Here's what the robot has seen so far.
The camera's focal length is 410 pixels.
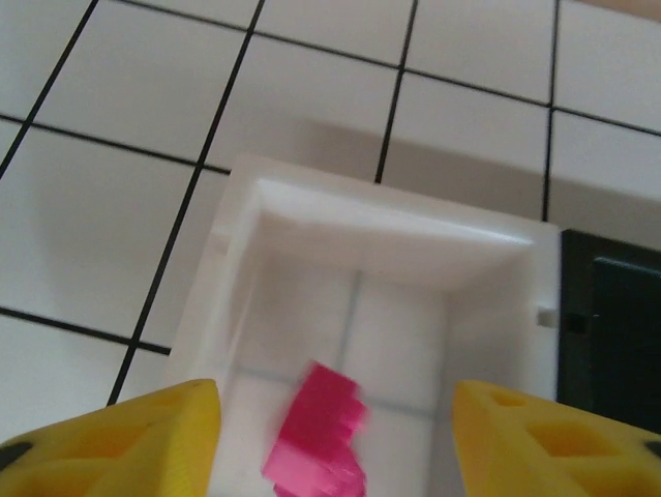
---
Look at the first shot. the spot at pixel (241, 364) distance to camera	7.7 inches
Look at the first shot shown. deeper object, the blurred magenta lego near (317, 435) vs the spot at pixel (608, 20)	the spot at pixel (608, 20)
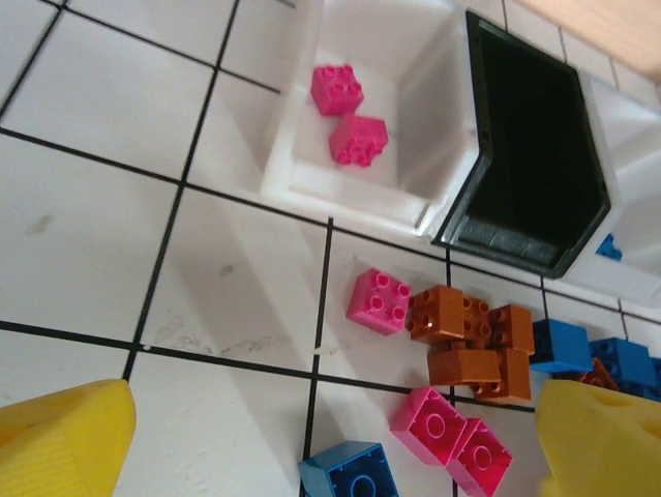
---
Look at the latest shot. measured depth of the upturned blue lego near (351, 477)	7.4 inches
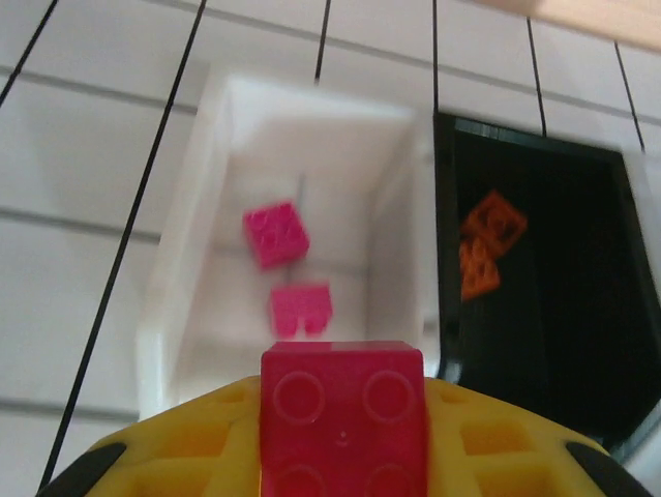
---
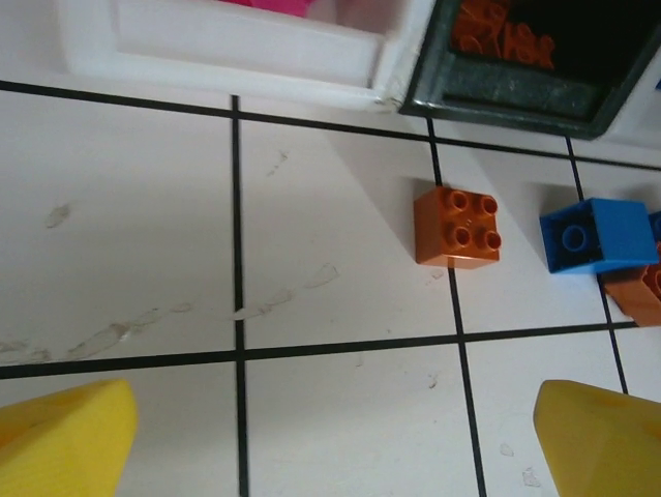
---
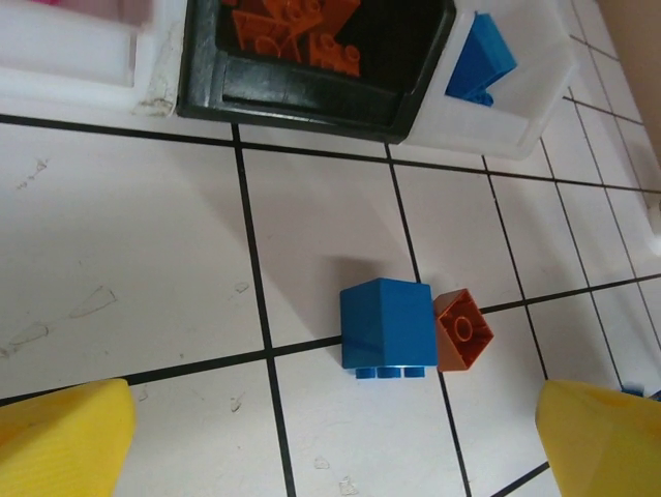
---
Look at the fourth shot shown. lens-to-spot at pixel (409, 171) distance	7.9 inches
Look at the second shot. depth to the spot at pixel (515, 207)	14.3 inches
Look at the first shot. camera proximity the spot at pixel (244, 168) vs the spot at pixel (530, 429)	the spot at pixel (530, 429)
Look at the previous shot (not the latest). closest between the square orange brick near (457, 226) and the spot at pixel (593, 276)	the square orange brick near (457, 226)
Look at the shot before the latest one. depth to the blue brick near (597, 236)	7.6 inches
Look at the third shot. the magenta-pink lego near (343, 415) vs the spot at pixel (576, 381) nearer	the magenta-pink lego near (343, 415)
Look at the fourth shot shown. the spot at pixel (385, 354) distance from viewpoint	6.8 inches
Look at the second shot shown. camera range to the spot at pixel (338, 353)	9.9 inches
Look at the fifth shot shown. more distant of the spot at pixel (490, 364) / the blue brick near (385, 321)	the spot at pixel (490, 364)
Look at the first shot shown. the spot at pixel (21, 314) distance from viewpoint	7.7 inches
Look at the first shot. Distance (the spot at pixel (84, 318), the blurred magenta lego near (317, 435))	5.0 inches
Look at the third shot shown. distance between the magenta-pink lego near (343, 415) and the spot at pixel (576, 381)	8.7 inches
